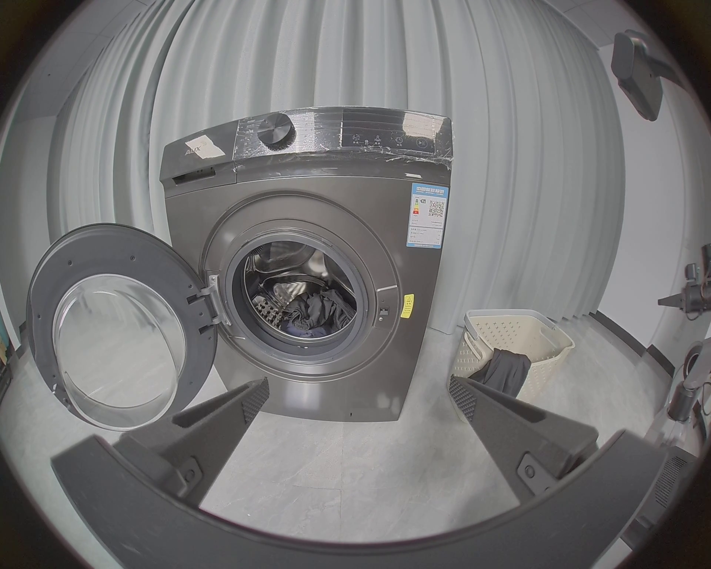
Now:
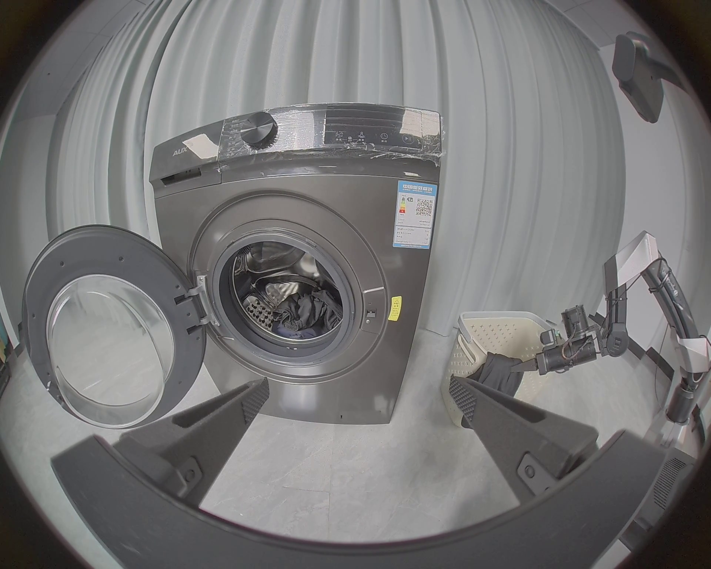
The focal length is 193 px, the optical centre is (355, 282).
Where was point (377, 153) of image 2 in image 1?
[393, 157]
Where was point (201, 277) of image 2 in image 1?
[213, 276]
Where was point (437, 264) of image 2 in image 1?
[442, 264]
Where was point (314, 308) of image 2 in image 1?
[324, 307]
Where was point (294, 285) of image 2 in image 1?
[302, 284]
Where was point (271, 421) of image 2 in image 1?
[280, 420]
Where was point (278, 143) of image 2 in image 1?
[295, 144]
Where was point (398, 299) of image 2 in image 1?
[410, 297]
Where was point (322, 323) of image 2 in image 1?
[331, 322]
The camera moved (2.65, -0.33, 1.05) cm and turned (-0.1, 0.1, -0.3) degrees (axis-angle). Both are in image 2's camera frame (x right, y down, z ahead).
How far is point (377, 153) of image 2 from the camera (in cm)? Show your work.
In image 1: (393, 157)
Lens distortion: too large to triangulate
Estimated depth: about 25.9 cm
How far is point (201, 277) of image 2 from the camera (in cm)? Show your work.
In image 1: (213, 276)
Lens distortion: too large to triangulate
Estimated depth: about 36.7 cm
